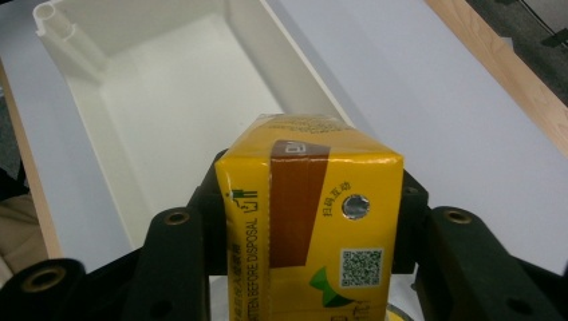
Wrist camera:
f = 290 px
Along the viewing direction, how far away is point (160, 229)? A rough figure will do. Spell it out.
seven centimetres
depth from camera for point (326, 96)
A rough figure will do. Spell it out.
twenty-four centimetres
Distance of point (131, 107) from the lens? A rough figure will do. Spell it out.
thirty-two centimetres
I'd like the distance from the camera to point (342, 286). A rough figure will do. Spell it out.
seven centimetres
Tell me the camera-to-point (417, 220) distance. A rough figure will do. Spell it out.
eight centimetres
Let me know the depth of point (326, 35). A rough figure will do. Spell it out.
thirty-six centimetres
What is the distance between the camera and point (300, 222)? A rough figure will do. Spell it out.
seven centimetres
